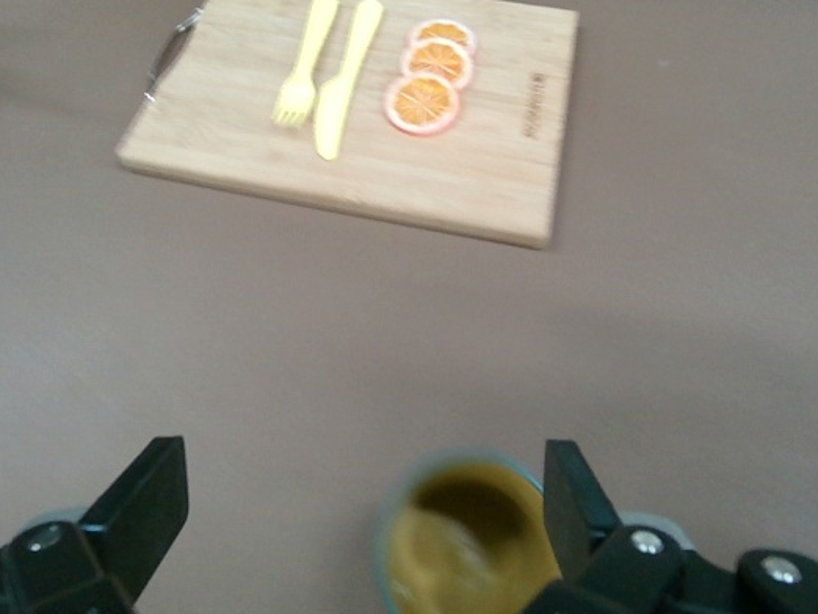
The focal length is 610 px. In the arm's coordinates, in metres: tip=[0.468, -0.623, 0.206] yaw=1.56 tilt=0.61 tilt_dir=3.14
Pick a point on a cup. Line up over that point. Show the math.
Cup: pixel (469, 541)
Going straight down, the gripper lands at: (390, 535)
Gap right in the image ≈ 0.038 m
Gap up in the image ≈ -0.009 m
Image right, in the arm's axes = (cos(yaw), sin(yaw)) = (cos(1.56), sin(1.56)) = (0.011, 1.000)
Image up, in the arm's axes = (-sin(yaw), cos(yaw)) = (-1.000, 0.011)
Move = gap right * image right + gap up * image up = 0.038 * (0.011, 1.000) + (-0.009) * (-1.000, 0.011) = (0.009, 0.038) m
Goal = tip + move = (0.468, -0.623) + (0.009, 0.038) = (0.477, -0.585) m
Distance to move = sqrt(0.009^2 + 0.038^2) = 0.039 m
Lined up before the move (within 0.02 m)? 0.039 >= 0.02, so no
